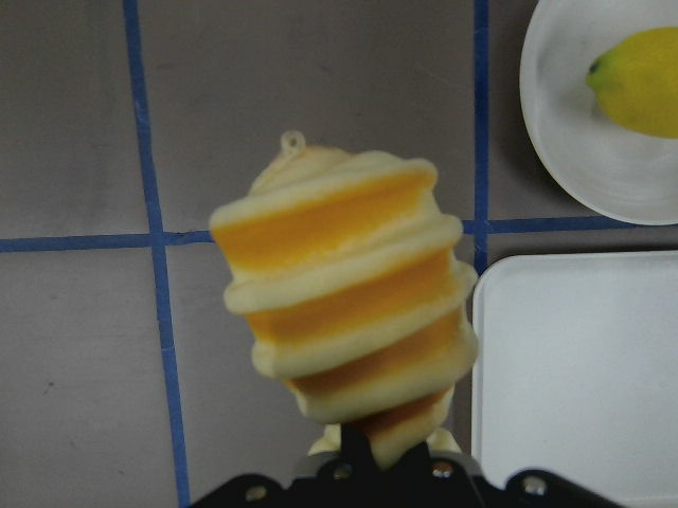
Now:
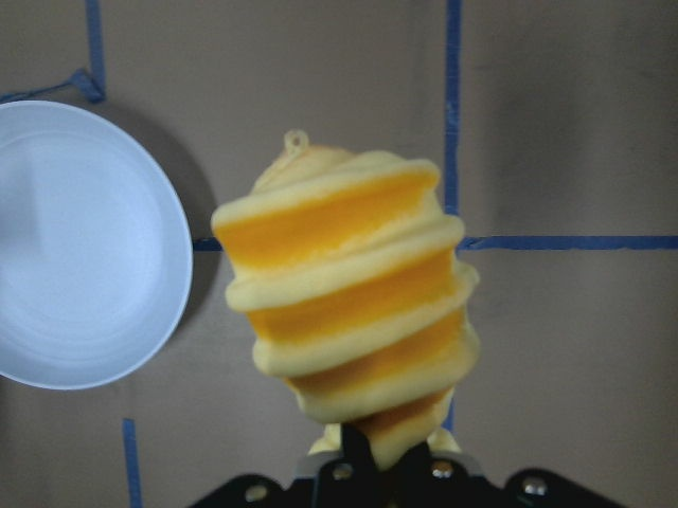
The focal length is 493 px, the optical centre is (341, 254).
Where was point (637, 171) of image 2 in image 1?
hidden
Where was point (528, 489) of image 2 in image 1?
on the gripper
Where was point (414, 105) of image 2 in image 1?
[103, 104]
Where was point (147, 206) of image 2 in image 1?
out of view
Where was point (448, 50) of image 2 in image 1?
[130, 50]
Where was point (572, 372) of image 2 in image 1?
hidden
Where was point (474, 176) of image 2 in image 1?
[170, 173]
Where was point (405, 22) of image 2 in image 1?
[85, 24]
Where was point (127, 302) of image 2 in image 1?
out of view
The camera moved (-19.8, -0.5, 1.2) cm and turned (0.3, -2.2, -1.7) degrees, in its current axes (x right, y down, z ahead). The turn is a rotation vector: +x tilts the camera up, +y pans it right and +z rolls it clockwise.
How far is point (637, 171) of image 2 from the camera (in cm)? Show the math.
Match in image 1: hidden, so can't triangulate
Depth by eye ≈ 33.9 cm
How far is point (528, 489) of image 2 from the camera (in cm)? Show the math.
Match in image 1: it moves with the camera, so can't triangulate
Depth by eye ≈ 10.3 cm
